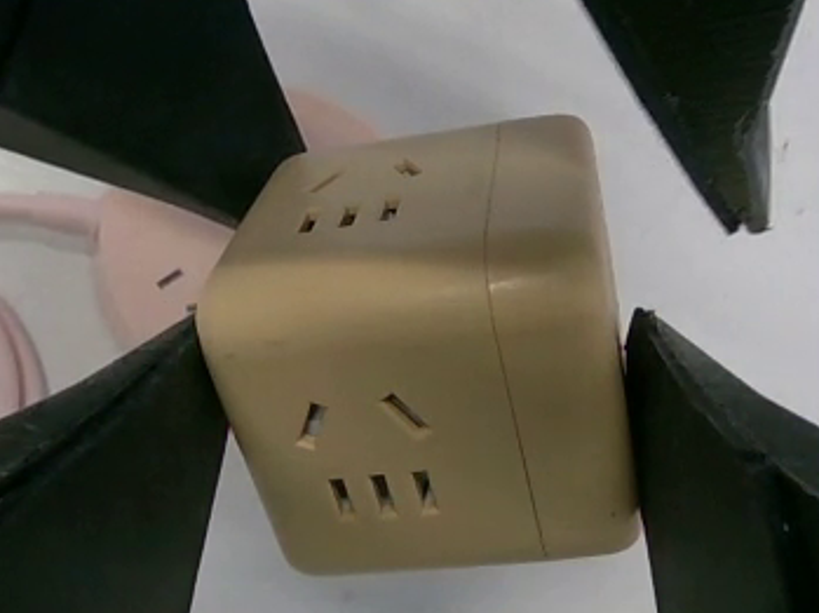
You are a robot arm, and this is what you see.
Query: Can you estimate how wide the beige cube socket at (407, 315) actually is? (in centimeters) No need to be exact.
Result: The physical width of the beige cube socket at (407, 315) comes out to 6 centimeters.
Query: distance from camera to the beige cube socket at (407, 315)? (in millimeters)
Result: In camera coordinates, the beige cube socket at (407, 315) has a depth of 121 millimeters.
